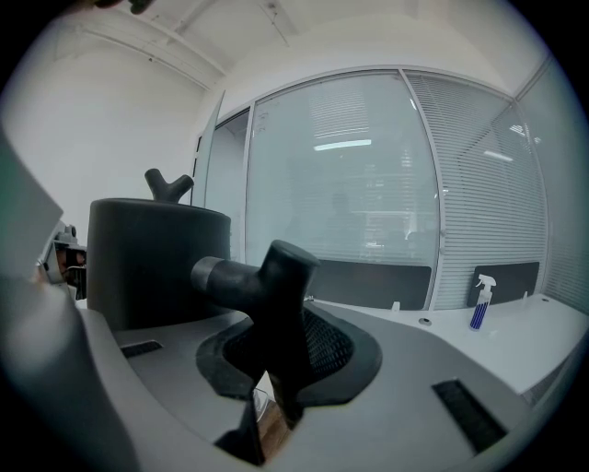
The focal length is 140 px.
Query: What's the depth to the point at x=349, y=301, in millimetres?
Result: About 706 mm from the camera.
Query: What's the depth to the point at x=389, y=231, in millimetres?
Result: About 638 mm from the camera.
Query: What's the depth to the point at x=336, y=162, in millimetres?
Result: About 738 mm from the camera.
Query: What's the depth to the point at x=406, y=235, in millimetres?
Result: About 602 mm from the camera.
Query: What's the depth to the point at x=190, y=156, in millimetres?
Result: About 1453 mm from the camera.
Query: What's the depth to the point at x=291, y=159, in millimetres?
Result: About 858 mm from the camera.
